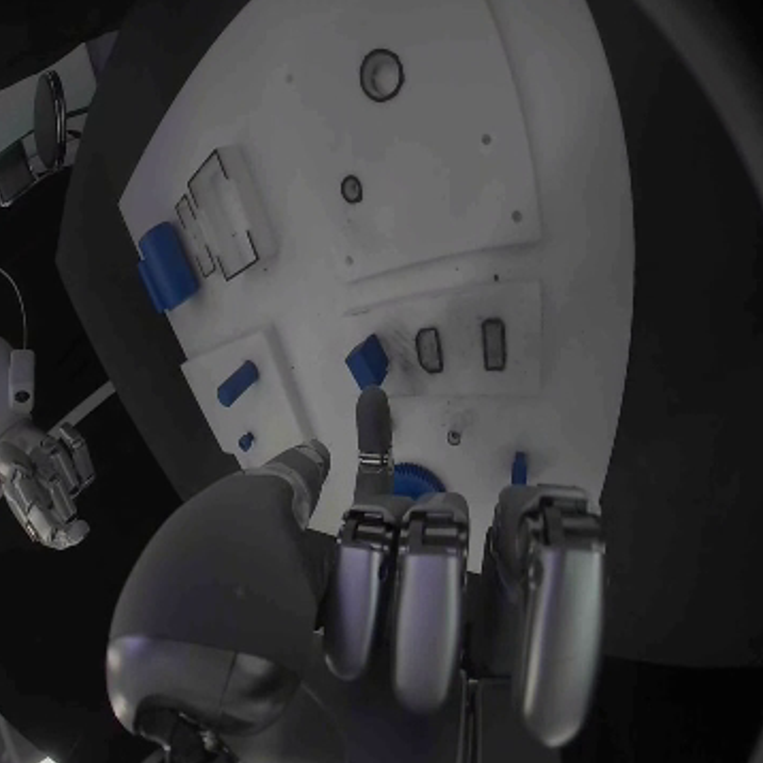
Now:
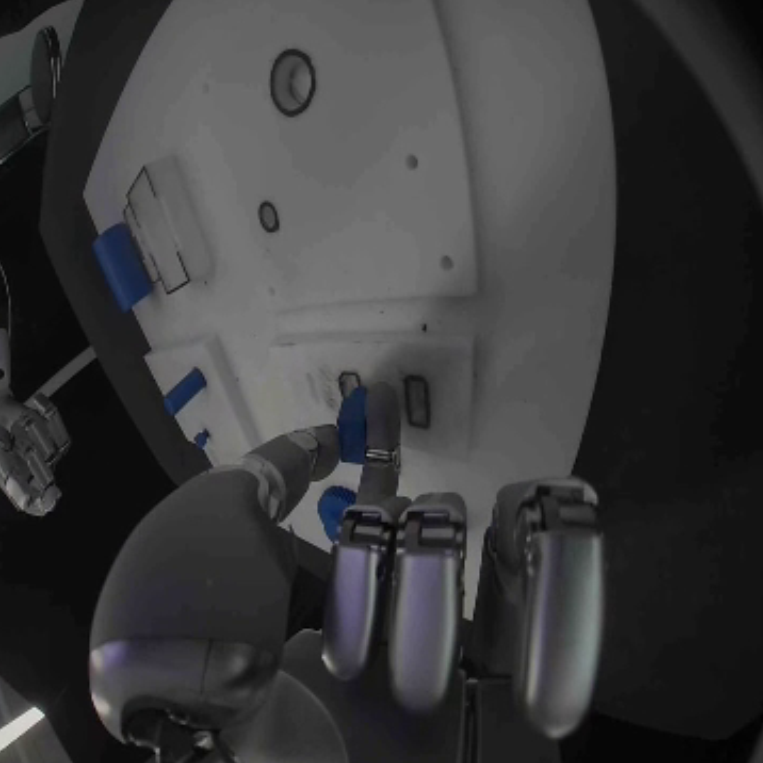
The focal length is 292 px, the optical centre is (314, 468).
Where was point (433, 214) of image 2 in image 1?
[505, 178]
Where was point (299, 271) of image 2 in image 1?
[381, 237]
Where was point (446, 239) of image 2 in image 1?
[515, 197]
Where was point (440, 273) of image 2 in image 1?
[511, 225]
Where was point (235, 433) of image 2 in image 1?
[288, 423]
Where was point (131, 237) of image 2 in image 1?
[178, 236]
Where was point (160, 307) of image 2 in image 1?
[203, 309]
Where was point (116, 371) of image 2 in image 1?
[137, 401]
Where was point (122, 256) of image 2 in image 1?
[170, 252]
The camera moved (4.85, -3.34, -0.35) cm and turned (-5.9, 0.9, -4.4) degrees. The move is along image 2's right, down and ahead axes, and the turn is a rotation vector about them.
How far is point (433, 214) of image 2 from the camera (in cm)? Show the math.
In image 1: (505, 178)
Lens distortion: too large to triangulate
Estimated depth ≈ 8.0 cm
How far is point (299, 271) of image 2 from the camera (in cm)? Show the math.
In image 1: (381, 237)
Lens distortion: too large to triangulate
Estimated depth ≈ 12.7 cm
